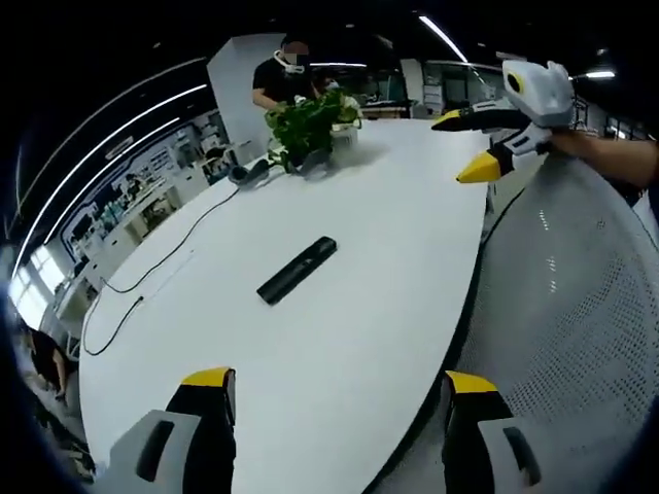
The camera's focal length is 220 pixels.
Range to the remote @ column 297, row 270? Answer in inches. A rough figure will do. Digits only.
13
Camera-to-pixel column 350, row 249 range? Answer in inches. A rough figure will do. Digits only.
14
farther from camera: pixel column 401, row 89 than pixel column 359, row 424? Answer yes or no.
Yes
